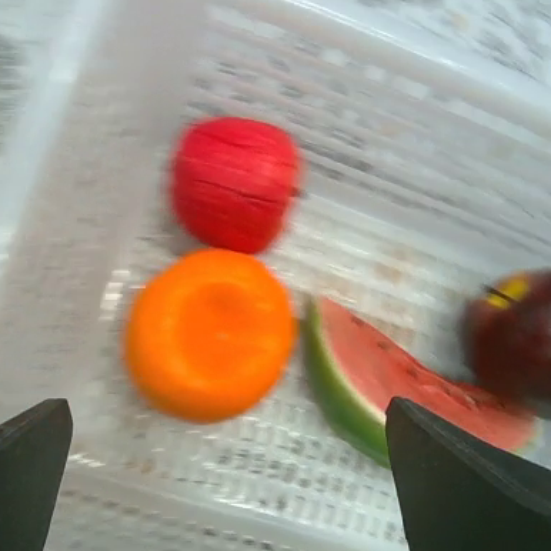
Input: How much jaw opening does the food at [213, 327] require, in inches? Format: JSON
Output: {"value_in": 3.2}
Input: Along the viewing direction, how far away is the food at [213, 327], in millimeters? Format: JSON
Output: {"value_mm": 255}
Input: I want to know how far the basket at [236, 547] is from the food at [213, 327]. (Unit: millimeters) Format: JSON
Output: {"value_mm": 129}
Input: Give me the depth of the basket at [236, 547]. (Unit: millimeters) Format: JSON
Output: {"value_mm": 305}
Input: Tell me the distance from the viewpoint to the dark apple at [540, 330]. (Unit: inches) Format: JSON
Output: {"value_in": 10.5}
